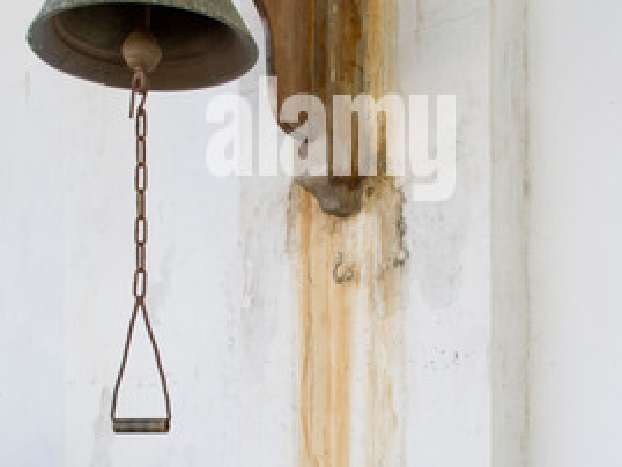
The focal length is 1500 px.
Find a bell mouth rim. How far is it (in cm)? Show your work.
Pixel: (169, 68)
Opposite edges: (28, 42), (257, 58)
Apparent size = √((257 − 28)² + (58 − 42)²) = 230 px
Physical size ≈ 30.5 cm
Distance = focal length × physical size / apparent size = 1500 × 30.5 / 230 = 198.9 cm
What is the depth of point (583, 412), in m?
1.875
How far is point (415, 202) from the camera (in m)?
1.999
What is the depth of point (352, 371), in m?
2.056
